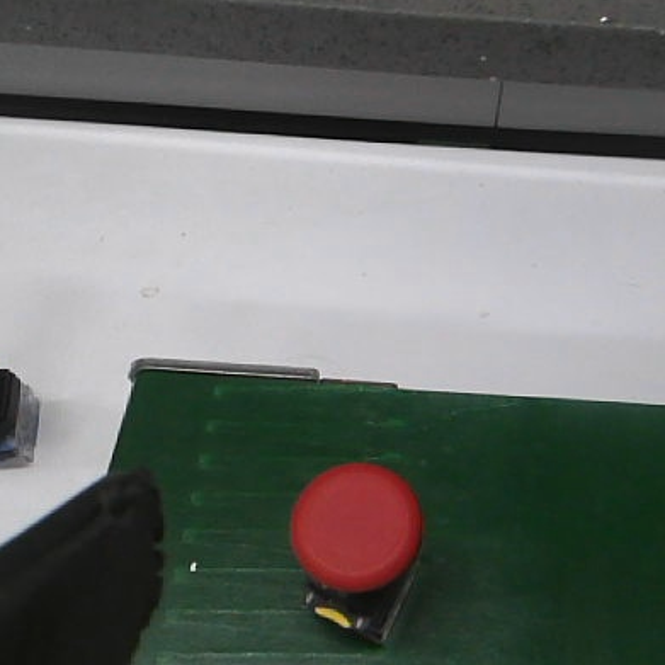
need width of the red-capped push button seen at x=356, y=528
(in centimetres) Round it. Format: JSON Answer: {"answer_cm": 4}
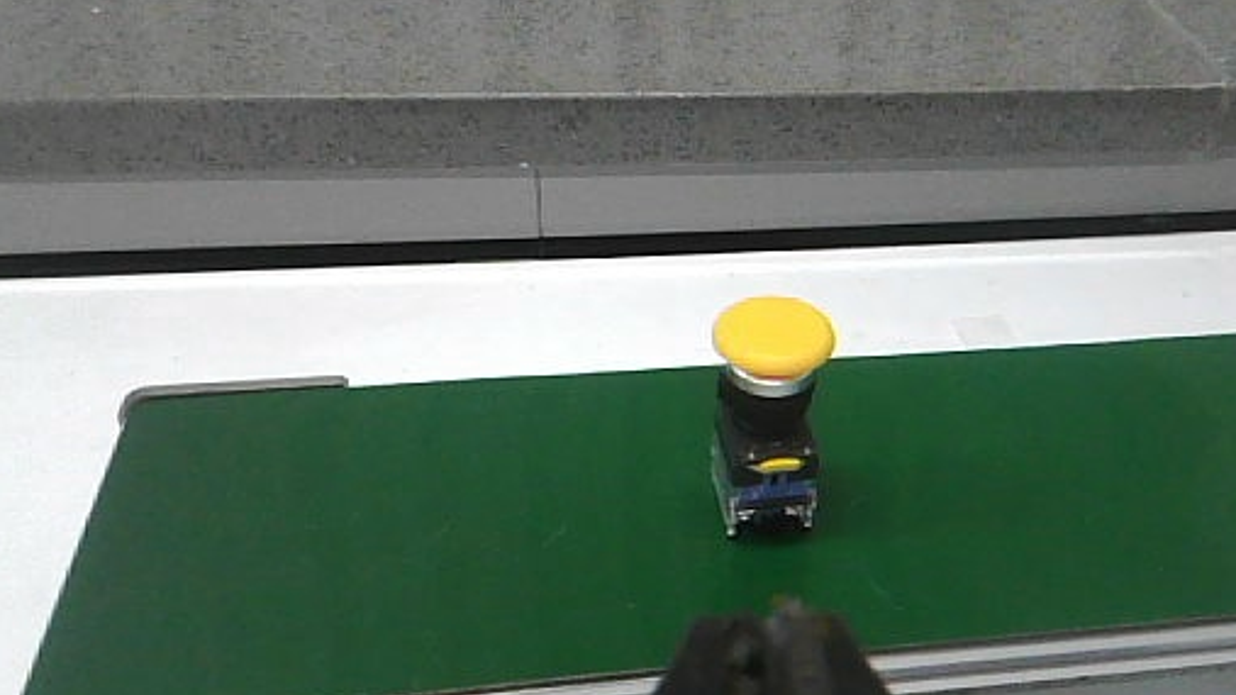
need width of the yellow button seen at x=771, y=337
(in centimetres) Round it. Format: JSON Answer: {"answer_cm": 4}
